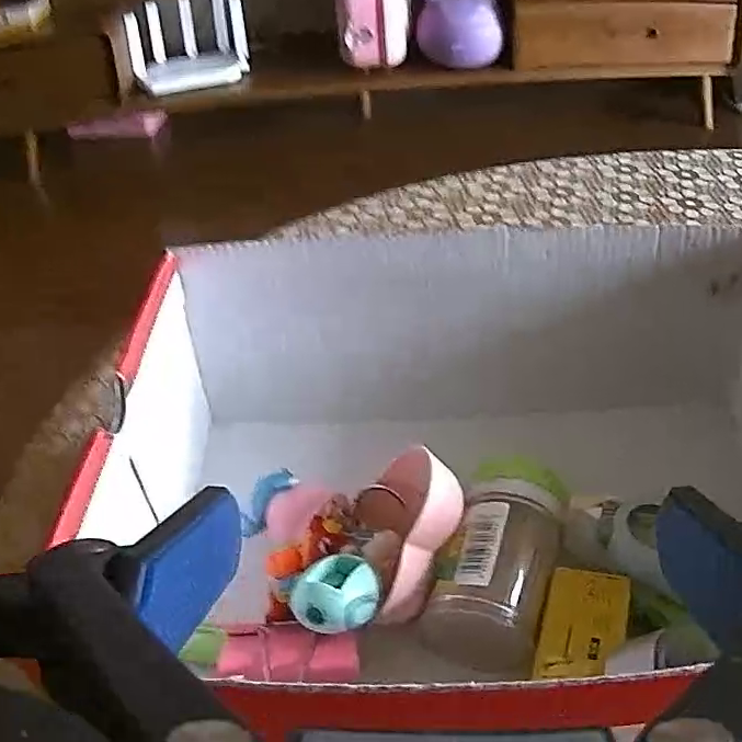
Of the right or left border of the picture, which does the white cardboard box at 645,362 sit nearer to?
right
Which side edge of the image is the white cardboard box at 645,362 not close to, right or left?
left
